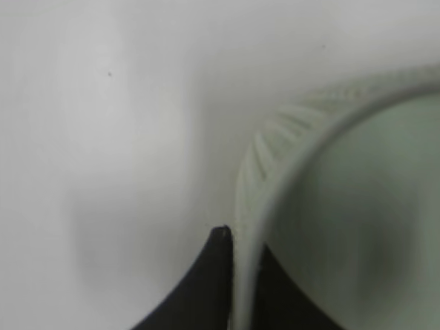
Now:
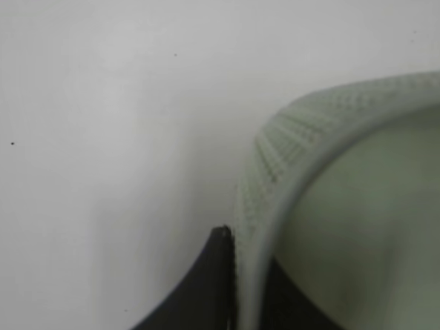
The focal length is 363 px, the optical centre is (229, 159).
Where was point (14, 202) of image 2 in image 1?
out of view
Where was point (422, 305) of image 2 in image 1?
out of view
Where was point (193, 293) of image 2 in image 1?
on the gripper
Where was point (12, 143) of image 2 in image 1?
out of view
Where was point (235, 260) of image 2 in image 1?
on the gripper
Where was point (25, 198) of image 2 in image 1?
out of view
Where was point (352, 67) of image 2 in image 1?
out of view
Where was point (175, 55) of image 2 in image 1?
out of view
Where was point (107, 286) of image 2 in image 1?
out of view
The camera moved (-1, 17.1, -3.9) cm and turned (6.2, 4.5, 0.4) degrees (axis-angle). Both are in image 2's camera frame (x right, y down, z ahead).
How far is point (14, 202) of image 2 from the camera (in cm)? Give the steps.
Match in image 1: out of view, so can't triangulate
Estimated depth ≈ 20.0 cm
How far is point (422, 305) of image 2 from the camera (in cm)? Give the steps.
Match in image 1: out of view, so can't triangulate
Estimated depth ≈ 17.0 cm
